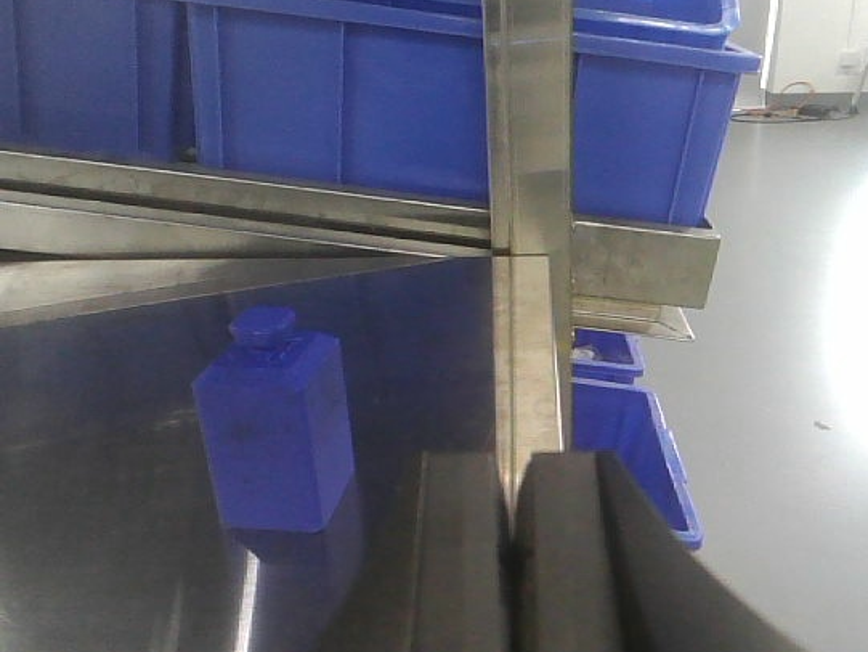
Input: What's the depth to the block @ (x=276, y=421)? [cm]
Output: 30 cm.
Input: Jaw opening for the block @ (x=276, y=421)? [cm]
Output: 6 cm.
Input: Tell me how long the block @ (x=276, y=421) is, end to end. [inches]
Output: 4 in.
